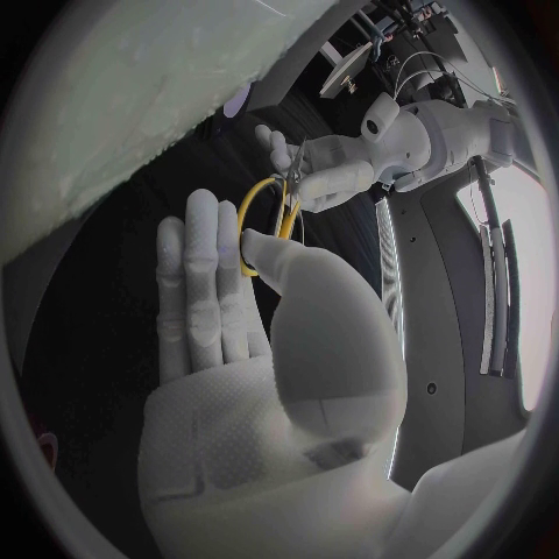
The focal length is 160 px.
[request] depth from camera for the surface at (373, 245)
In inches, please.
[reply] About 65.3 in
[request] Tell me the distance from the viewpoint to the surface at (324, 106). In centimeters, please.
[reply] About 172.0 cm
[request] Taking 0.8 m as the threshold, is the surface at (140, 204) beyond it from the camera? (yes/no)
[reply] No
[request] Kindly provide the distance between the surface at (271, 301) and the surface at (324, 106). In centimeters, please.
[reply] About 248.9 cm
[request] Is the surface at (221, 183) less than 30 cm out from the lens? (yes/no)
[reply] No
